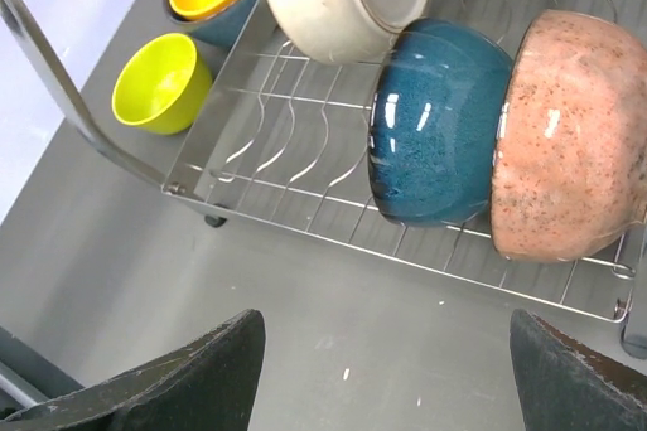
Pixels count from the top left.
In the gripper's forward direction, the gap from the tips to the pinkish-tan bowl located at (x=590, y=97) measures 0.096 meters.
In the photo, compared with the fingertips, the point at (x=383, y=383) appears lower.
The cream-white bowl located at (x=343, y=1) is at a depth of 0.322 meters.
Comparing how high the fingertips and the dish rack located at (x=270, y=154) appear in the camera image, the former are lower.
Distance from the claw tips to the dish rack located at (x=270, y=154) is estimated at 0.369 meters.
